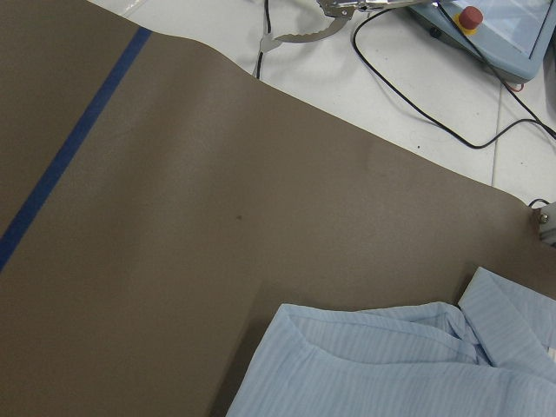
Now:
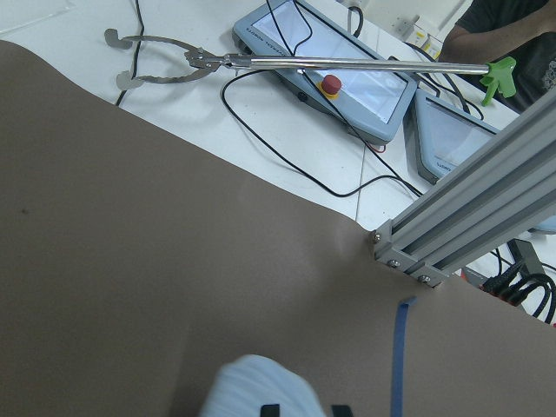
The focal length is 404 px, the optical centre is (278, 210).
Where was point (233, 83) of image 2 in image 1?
[363, 26]
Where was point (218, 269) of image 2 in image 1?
[400, 261]
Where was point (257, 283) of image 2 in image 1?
[435, 272]
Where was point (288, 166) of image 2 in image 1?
[423, 118]
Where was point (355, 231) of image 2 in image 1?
[520, 210]
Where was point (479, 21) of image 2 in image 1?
out of view
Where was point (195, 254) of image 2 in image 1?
[379, 247]
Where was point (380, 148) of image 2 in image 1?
[518, 86]
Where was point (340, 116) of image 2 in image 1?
[478, 54]
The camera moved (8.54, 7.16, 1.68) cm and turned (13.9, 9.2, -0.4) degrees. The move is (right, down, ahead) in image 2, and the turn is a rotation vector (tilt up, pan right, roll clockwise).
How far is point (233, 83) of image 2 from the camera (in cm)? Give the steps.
Match in image 1: (363, 26)
Lens distortion: small
Corrected for the turn = (363, 26) rotated by (-13.9, -9.2, 0.4) degrees = (294, 137)
Disparity in x = 294 − 233 = 61 px
Pixels from centre = 294 − 278 = 16 px
Depth = (focal length × move right − pixels from centre × move ahead) ÷ disparity = (404 × 8.54 − 16 × 1.68) ÷ 61 = (3450.16 − 26.88) ÷ 61 = 3423.28 ÷ 61 = 56.1 cm
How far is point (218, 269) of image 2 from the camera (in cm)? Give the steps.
Match in image 1: (400, 261)
Lens distortion: small
Corrected for the turn = (400, 261) rotated by (-13.9, -9.2, 0.4) degrees = (336, 363)
Disparity in x = 336 − 218 = 118 px
Pixels from centre = 336 − 278 = 58 px
Depth = (focal length × move right − pixels from centre × move ahead) ÷ disparity = (404 × 8.54 − 58 × 1.68) ÷ 118 = (3450.16 − 97.44) ÷ 118 = 3352.72 ÷ 118 = 28.4 cm
